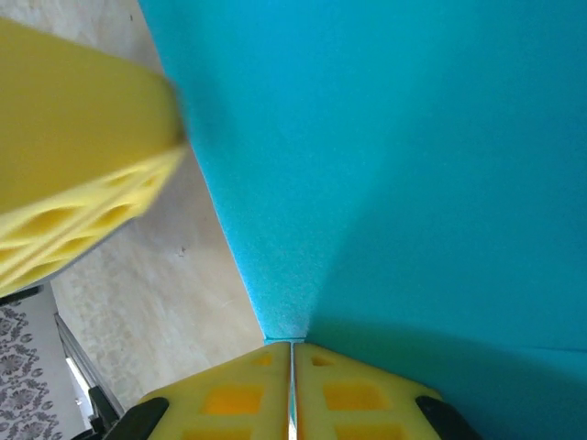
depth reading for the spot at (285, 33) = 7.3cm.
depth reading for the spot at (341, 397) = 7.0cm.
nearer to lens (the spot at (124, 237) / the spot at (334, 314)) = The spot at (334, 314).
